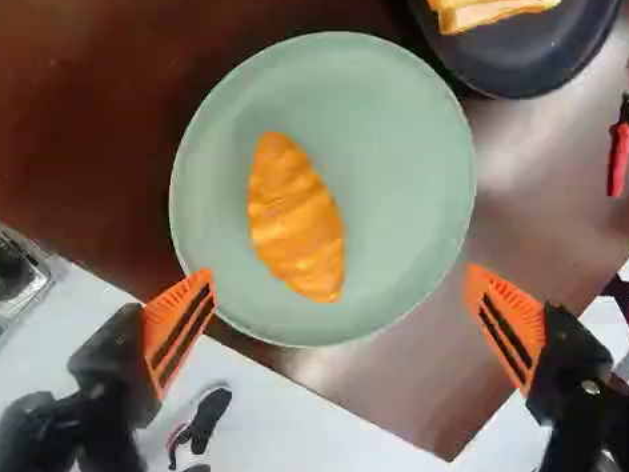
Q1. the croissant broader than 0.1 meters
(A) No (B) Yes
A1. (A) No

Q2. The green plate at 401,190 or the red-handled pliers, which one's closer?
(A) the green plate (B) the red-handled pliers
A2. (A) the green plate

Q3. how big is the croissant lengthwise
(A) 0.110 meters (B) 0.065 meters
A3. (A) 0.110 meters

Q4. Which of the dark plate at 528,63 and the croissant is at the greater distance from the camera?
(A) the croissant (B) the dark plate
A4. (B) the dark plate

